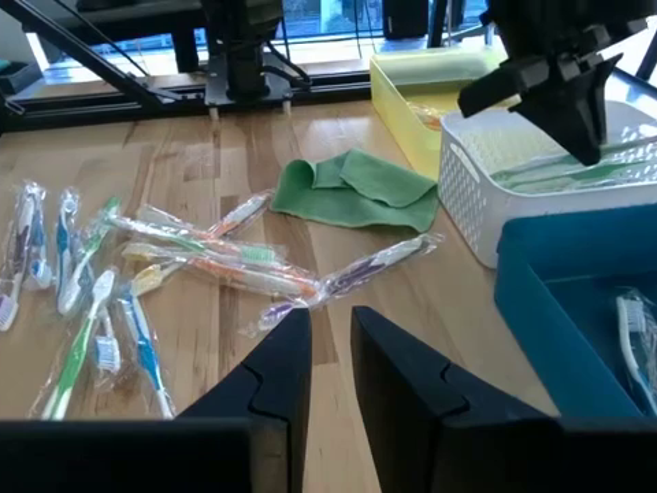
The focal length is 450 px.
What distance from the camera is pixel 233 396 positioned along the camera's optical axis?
0.06 meters

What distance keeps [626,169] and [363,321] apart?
1.259 ft

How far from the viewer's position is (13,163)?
532 mm

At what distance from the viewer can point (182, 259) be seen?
39.7 cm

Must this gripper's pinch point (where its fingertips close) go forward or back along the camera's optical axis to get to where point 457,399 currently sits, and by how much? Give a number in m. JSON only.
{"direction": "back", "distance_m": 0.046}

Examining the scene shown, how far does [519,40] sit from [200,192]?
33.4 cm

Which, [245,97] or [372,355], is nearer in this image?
[372,355]

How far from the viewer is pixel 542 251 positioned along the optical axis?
1.197ft

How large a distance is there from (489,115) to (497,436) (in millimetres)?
447

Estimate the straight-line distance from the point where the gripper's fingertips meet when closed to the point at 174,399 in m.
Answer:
0.23

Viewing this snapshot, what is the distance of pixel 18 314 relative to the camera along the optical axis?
1.133ft

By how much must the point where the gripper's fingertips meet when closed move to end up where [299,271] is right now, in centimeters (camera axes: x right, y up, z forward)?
(-2.9, -0.4, 27.9)

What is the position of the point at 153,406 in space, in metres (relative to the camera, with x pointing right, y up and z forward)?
(-0.118, -0.108, 0.291)

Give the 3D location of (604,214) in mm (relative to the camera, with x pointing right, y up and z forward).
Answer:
(209, 25, 352)

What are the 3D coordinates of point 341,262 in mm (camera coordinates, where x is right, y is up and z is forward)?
(11, -14, 403)

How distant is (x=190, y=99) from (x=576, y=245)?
20.55 inches

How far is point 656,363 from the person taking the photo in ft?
1.02

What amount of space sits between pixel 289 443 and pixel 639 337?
1.160 ft

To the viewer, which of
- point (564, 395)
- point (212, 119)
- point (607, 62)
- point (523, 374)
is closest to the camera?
point (564, 395)

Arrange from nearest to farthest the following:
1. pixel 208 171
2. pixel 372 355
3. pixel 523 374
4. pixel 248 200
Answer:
pixel 372 355 → pixel 523 374 → pixel 248 200 → pixel 208 171

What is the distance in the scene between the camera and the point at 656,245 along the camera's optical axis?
1.243 ft

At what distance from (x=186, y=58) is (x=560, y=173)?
86.4cm

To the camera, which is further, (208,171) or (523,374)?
(208,171)

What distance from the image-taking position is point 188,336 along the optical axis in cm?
33.6

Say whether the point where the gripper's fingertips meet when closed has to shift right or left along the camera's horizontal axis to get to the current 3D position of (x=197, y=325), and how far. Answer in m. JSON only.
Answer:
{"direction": "left", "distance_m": 0.106}

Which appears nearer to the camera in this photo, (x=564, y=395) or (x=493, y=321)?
(x=564, y=395)

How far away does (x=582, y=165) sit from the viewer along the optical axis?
0.41 meters
